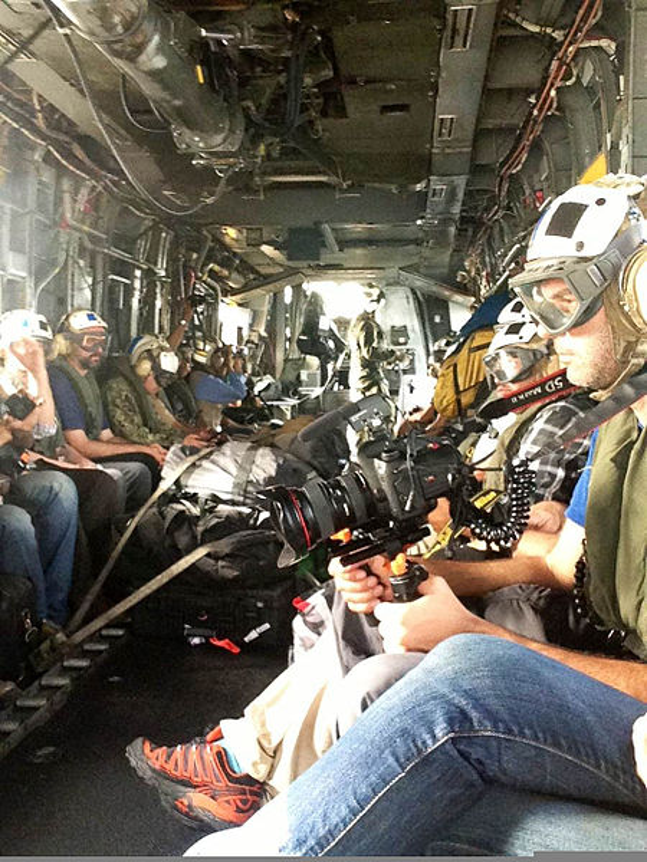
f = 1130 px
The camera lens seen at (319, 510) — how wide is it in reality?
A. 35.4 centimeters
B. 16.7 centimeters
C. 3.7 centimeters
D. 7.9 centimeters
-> D
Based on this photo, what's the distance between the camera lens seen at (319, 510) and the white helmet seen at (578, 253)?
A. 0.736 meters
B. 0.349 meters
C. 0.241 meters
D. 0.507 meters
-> D
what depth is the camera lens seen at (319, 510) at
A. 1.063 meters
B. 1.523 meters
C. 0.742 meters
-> B
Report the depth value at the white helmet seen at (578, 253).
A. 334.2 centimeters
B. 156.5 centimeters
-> B
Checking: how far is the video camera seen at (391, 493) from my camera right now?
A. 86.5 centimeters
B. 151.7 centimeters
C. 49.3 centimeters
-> B
